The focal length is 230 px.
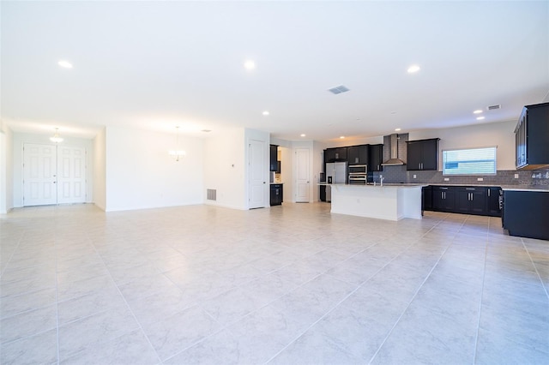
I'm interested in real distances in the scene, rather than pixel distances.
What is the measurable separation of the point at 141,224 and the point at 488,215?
9.62 metres

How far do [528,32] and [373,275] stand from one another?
3.27m

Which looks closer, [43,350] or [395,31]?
[43,350]

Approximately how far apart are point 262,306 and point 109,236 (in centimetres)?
381

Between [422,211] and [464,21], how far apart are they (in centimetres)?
559

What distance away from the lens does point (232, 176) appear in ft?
27.7

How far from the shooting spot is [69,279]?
262 cm

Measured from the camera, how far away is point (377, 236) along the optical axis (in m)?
4.52

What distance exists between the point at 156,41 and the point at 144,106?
3026mm

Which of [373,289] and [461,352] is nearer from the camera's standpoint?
[461,352]

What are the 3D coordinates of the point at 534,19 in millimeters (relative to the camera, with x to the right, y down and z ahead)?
(2705, -1698, 2441)

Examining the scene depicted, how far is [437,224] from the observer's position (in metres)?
5.76

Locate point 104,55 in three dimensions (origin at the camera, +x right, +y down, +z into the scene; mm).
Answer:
(-2266, -1695, 3127)

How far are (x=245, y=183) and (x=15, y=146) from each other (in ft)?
28.1

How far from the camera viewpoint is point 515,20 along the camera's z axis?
8.06 feet

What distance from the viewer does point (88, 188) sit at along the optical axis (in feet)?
33.4

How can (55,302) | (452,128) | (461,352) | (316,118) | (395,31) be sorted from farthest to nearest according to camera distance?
(452,128) → (316,118) → (395,31) → (55,302) → (461,352)

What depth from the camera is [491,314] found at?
1970 millimetres

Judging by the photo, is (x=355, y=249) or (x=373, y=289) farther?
(x=355, y=249)

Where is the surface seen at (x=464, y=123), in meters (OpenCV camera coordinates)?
(5.87, -1.82, 7.26)

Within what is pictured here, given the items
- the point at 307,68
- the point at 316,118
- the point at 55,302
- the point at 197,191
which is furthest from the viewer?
the point at 197,191

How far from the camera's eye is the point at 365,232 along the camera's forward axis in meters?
4.81

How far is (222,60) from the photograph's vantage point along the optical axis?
326 centimetres
